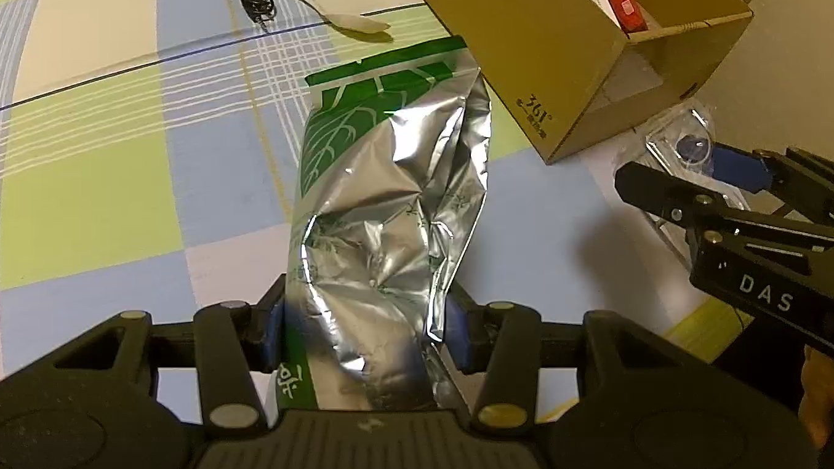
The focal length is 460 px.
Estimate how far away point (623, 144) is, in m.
0.342
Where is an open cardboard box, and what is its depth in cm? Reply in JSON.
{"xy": [508, 29], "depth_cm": 30.8}
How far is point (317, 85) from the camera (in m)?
0.155
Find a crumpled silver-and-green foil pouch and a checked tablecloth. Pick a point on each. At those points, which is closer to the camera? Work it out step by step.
Crumpled silver-and-green foil pouch: at (391, 183), depth ≈ 12.8 cm
Checked tablecloth: at (71, 164), depth ≈ 28.6 cm
Compare the depths: 12.8 < 28.6
Closer to the camera: crumpled silver-and-green foil pouch
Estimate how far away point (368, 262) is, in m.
0.123
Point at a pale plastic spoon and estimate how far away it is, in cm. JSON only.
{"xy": [357, 23], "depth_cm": 36.4}
